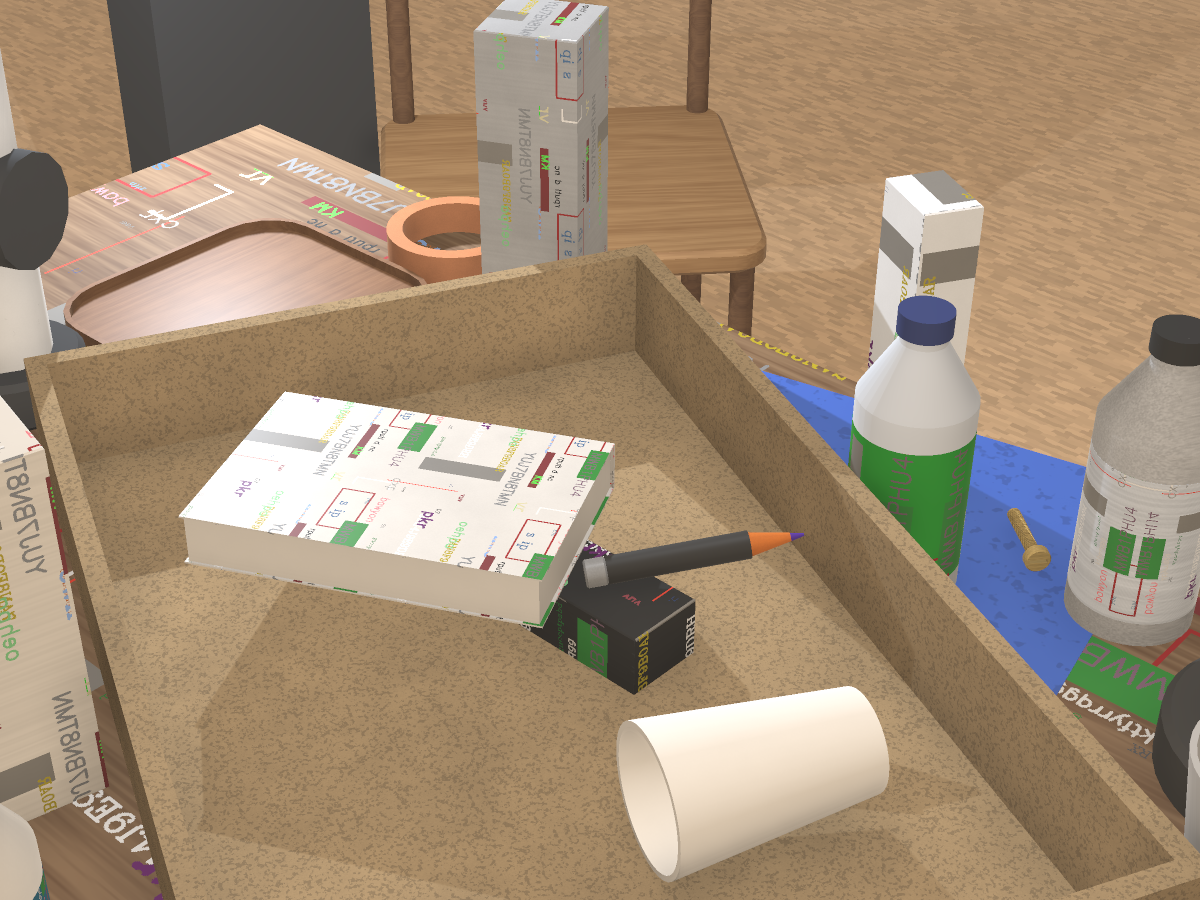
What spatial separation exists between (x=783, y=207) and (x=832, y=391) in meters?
2.057

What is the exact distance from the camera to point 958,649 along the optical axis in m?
0.918

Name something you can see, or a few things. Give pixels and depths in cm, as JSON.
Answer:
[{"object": "book", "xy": [404, 507], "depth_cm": 99.1}, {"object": "bottle", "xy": [1143, 499], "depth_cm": 96.1}]

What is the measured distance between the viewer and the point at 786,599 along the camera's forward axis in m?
1.038

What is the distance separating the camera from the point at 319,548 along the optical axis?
969mm

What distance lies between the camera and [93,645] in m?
1.008

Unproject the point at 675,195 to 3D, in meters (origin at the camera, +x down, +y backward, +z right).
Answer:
(-0.302, -2.234, 0.090)

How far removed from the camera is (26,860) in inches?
29.02

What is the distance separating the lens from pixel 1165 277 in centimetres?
303.4

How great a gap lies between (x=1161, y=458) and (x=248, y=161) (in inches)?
33.04

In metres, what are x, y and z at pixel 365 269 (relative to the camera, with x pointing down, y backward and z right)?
(-0.130, -1.358, -0.169)

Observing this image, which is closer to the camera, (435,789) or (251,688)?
(435,789)

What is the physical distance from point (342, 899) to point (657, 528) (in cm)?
32.4

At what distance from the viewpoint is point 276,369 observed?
116.6 centimetres

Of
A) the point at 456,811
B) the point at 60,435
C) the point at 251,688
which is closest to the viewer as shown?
the point at 456,811

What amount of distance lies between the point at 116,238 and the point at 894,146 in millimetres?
2273

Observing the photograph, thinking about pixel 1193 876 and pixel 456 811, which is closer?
pixel 1193 876

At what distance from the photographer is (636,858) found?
87.5 centimetres
